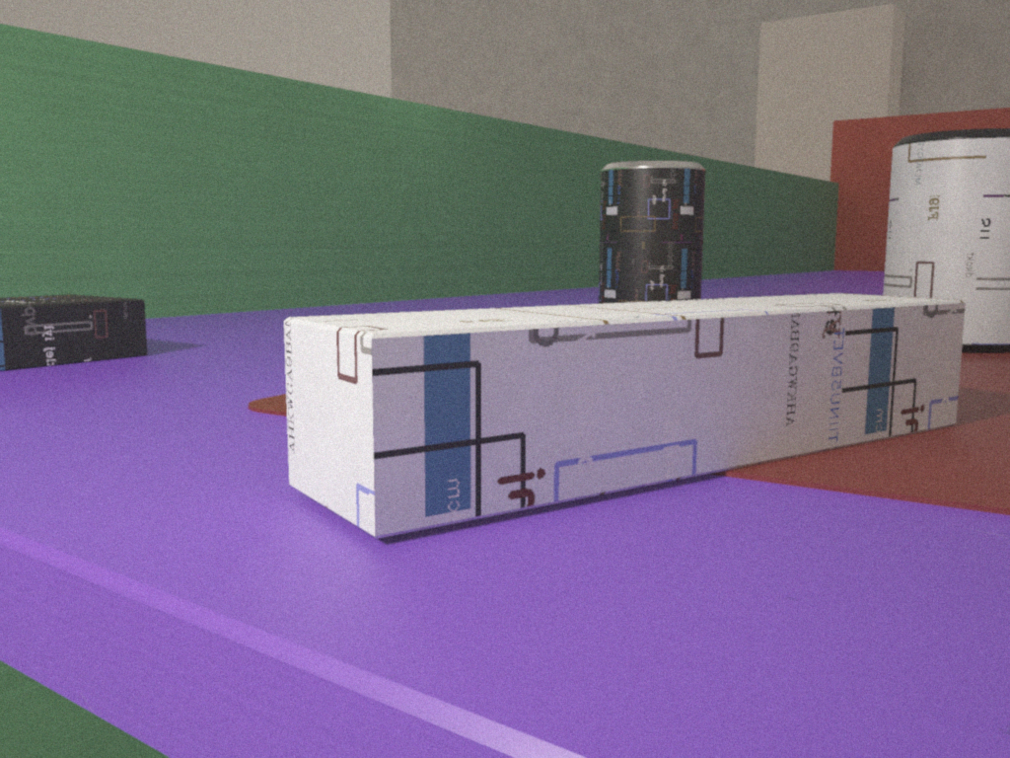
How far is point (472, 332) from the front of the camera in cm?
17.0

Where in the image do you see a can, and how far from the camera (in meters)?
[651, 231], 0.615 meters

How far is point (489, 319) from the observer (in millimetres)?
191

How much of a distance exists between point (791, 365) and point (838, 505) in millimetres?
44

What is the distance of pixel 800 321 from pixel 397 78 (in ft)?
17.659

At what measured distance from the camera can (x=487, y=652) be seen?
122 mm

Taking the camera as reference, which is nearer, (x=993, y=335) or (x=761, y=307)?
(x=761, y=307)

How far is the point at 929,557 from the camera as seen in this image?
160 mm

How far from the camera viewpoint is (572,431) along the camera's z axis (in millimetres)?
187

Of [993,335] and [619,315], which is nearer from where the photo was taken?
[619,315]

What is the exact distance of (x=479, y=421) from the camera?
0.174 m

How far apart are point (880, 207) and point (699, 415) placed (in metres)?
1.910

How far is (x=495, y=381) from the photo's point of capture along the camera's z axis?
0.572 ft

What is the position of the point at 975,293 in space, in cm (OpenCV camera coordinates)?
(23.3, -4.2, 44.6)

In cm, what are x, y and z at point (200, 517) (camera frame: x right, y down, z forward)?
(-6.2, 2.8, 18.2)

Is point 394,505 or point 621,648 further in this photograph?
point 394,505

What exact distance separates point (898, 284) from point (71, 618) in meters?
0.433

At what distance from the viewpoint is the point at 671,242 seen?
61.7 centimetres
